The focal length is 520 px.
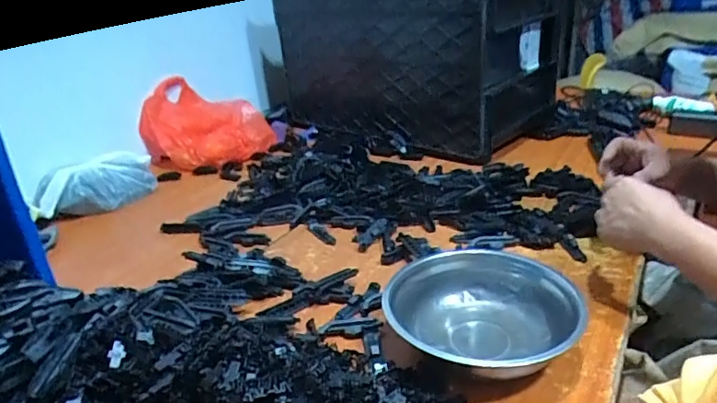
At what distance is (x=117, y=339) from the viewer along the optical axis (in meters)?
0.485

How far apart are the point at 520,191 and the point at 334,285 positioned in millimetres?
434

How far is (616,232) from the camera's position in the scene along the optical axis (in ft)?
1.900

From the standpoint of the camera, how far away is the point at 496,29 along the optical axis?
1120 mm

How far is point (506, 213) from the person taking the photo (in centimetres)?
82.7

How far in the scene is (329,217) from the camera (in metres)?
0.864

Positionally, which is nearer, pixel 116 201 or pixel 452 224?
pixel 452 224

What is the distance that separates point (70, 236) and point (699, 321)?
1.055 metres

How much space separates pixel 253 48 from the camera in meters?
1.490

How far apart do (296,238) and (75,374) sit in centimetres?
41.4

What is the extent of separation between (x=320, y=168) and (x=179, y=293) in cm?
43.0

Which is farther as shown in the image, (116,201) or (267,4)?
(267,4)

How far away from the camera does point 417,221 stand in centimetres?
83.5

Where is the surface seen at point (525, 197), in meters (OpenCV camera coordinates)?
(0.289, -0.007, 0.898)

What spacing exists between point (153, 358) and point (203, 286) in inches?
7.49

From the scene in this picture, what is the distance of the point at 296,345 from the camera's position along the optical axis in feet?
1.865

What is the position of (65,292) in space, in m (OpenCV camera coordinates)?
(-0.311, 0.096, 0.550)

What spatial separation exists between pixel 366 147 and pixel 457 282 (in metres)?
0.631

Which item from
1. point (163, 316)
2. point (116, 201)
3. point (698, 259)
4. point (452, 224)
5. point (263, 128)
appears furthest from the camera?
point (263, 128)

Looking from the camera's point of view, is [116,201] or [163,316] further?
[116,201]

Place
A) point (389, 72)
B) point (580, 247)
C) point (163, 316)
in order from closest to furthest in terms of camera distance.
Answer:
point (163, 316)
point (580, 247)
point (389, 72)

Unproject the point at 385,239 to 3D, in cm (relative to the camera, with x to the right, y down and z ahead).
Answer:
(4.1, 5.8, 79.1)

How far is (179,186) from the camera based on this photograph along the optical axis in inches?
43.22
